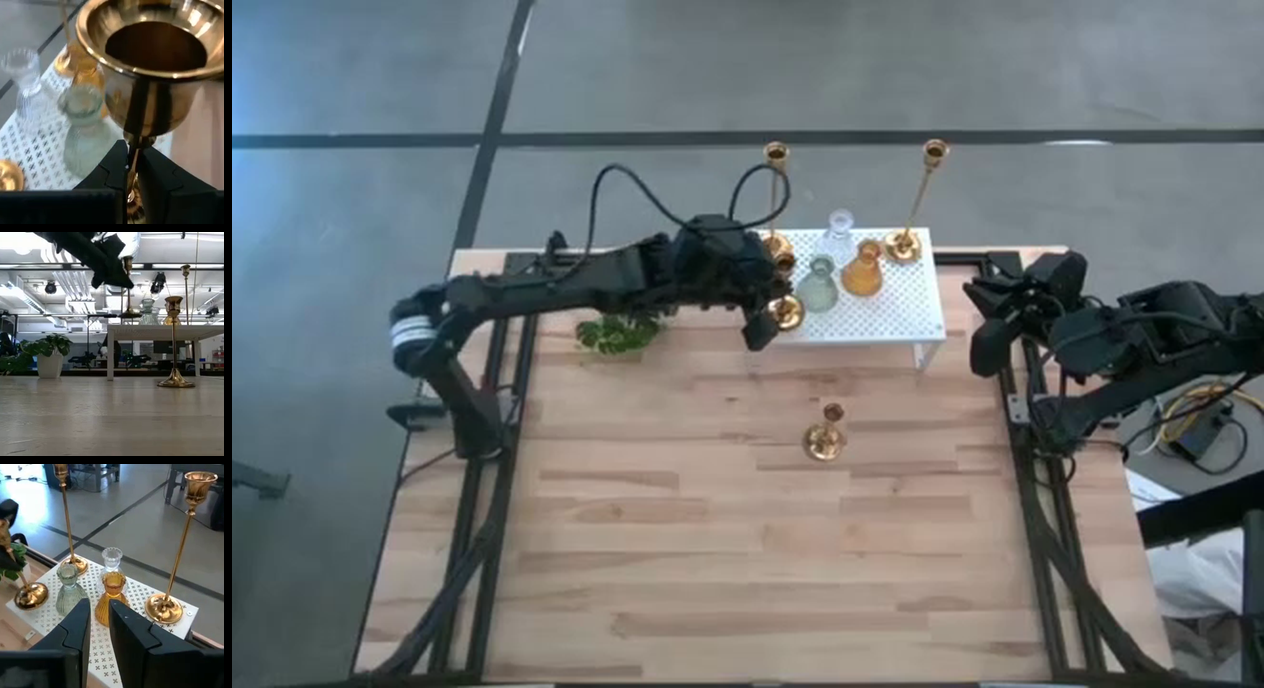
- range to the gold candle stick holder at pixel (32, 596) from gripper tips: 13 inches
